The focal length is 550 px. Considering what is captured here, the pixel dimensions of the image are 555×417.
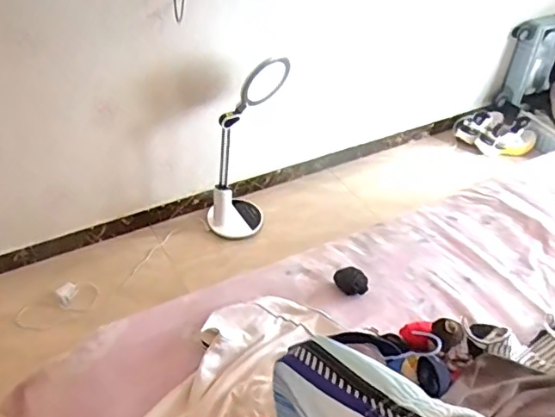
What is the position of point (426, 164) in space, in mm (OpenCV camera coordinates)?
(576, -168, 2130)

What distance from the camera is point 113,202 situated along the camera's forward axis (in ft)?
6.282

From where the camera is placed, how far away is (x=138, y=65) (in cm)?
151.0

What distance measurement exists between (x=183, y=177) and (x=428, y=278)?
1.011 metres

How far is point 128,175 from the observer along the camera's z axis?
1.853 meters

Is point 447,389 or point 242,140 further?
point 242,140

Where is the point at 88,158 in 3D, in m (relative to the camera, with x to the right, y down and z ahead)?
(-0.607, -0.161, 1.746)

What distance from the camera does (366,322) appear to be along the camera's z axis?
1.109 metres

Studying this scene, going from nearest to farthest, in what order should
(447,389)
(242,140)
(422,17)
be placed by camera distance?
1. (447,389)
2. (242,140)
3. (422,17)

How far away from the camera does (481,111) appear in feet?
7.633

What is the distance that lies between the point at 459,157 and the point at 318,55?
772mm

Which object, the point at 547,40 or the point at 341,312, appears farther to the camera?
the point at 547,40

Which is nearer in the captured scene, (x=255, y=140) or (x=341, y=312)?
(x=341, y=312)

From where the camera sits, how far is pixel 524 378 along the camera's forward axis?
38.58 inches

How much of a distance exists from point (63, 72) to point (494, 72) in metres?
1.693

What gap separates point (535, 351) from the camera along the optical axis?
1059 mm

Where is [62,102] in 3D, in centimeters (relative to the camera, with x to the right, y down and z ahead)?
(-59.9, -29.4, 151.5)

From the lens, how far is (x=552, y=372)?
1.015 metres

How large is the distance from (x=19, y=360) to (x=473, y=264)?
1.301 metres

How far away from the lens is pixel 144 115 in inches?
66.02

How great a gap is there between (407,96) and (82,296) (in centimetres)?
141.6

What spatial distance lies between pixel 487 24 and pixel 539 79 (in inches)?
16.77

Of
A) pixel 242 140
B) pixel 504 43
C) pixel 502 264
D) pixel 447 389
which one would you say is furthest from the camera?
pixel 504 43
